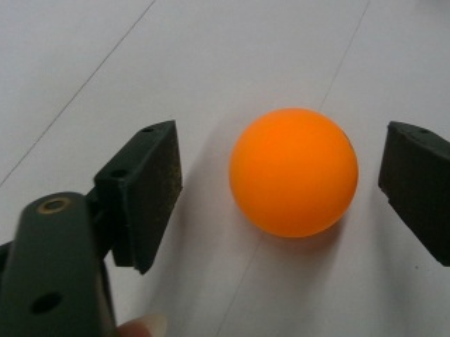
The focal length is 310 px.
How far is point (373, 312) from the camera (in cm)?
10.5
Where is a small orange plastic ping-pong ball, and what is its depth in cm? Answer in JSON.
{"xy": [294, 172], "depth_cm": 8.0}
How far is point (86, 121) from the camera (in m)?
0.119
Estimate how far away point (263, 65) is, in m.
0.137
